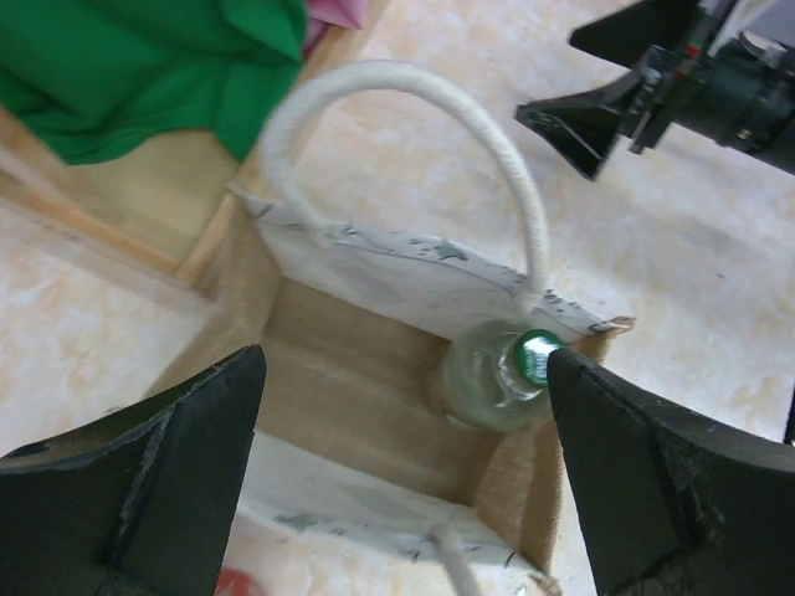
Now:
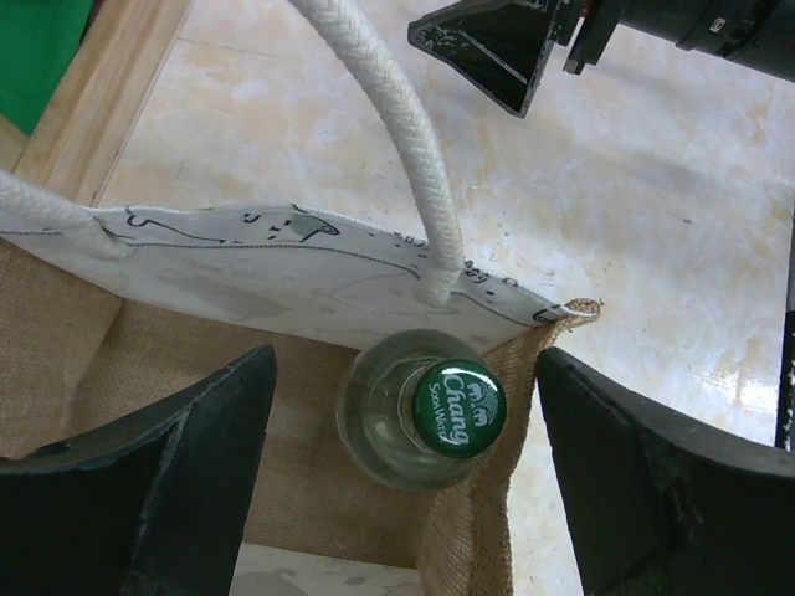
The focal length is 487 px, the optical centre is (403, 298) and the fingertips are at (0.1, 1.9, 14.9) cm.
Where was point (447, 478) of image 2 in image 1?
[512, 429]
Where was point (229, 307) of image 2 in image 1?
[364, 293]
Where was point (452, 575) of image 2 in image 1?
[514, 495]
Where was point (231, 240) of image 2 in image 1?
[396, 251]
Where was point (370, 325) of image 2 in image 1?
[463, 322]
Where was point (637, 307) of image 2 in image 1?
[670, 338]
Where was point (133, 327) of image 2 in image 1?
[288, 298]
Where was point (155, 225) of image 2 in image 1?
[358, 235]
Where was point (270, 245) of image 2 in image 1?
[418, 258]
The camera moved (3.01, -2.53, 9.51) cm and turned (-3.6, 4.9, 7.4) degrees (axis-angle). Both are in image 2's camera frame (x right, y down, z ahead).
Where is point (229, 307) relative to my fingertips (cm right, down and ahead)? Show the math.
Match in image 1: (364, 293)
Lens distortion: small
Without the rotation = (364, 293) rotated by (3.6, -4.9, -7.4) degrees = (319, 270)
Disparity in x = 319 - 229 = 90 px
Pixels from centre = 319 - 403 = -84 px
Depth = (focal length · move right - pixels from centre · move ahead) / disparity = (487 · 3.01 - (-84) · 9.51) / 90 = (1465.87 - (-798.84)) / 90 = 2264.71 / 90 = 25.2 cm
Right of the camera = (x - centre x) · depth / focal length = (229 - 403) · 25.2 / 487 = -9.0 cm
Down from the camera = (y - centre y) · depth / focal length = (307 - 298) · 25.2 / 487 = 0.5 cm
Offset = (right, down, depth) - fingertips = (-9.0, 0.5, 25.2) - (0.1, 1.9, 14.9) = (-9.1, -1.4, 10.3) cm
Between the fingers? no
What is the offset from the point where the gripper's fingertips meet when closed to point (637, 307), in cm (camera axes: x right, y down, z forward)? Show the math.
Match in image 1: (670, 338)
Lens distortion: small
Without the rotation = (670, 338) rotated by (3.6, -4.9, -7.4) degrees = (619, 276)
Disparity in y = 276 - 307 = -31 px
Pixels from centre = 276 - 298 = -22 px
Depth = (focal length · move down - pixels from centre · move ahead) / disparity = (487 · (-2.53) - (-22) · 9.51) / (-31) = (-1232.11 - (-209.22)) / (-31) = -1022.89 / (-31) = 33.0 cm
Right of the camera = (x - centre x) · depth / focal length = (637 - 403) · 33.0 / 487 = 15.9 cm
Down from the camera = (y - centre y) · depth / focal length = (307 - 298) · 33.0 / 487 = 0.6 cm
Offset = (right, down, depth) - fingertips = (15.9, 0.6, 33.0) - (0.1, 1.9, 14.9) = (15.8, -1.3, 18.1) cm
Between the fingers? no
